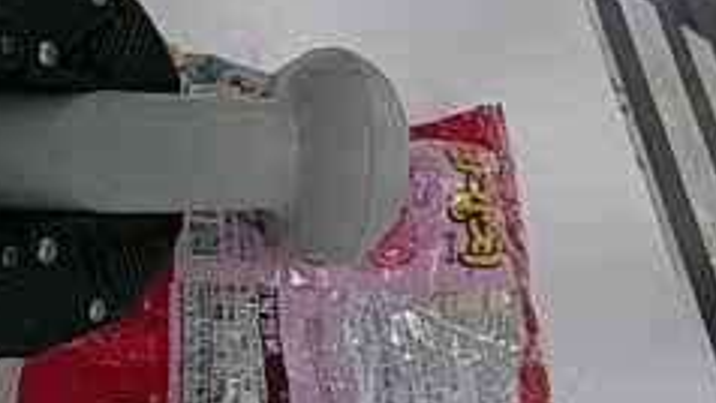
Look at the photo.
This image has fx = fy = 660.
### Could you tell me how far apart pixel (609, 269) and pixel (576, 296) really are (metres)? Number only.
0.064

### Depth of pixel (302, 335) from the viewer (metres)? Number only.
0.239

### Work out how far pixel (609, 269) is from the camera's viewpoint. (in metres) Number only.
0.501

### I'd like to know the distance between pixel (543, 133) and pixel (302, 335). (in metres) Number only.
0.323

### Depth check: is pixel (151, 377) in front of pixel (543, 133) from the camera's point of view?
Yes

